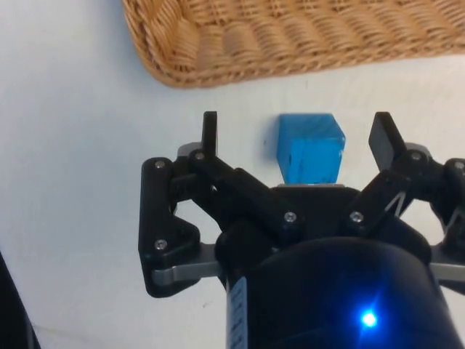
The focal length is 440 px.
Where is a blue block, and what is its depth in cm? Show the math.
Position in the image: (312, 138)
Endpoints: (277, 149), (343, 149)
Size in the image = 343 - 277 = 66 px
Actual size ≈ 6.3 cm
Distance = focal length × actual size / size in the image = 440 × 6.3 / 66 = 42.0 cm
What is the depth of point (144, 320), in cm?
57.6
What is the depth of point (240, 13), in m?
0.348
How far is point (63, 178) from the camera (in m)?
0.442
